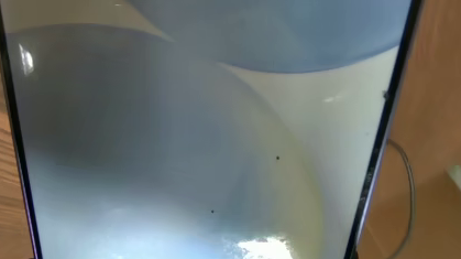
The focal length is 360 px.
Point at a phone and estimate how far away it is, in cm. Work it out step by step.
Pixel: (202, 67)
Edges: (17, 152), (381, 152)
Apparent size = 381 - 17 = 364 px
Actual size: about 7.6 cm
Distance = focal length * actual size / apparent size = 360 * 7.6 / 364 = 7.5 cm
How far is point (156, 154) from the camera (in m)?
0.075
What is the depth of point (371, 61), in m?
0.067
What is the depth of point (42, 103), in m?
0.070
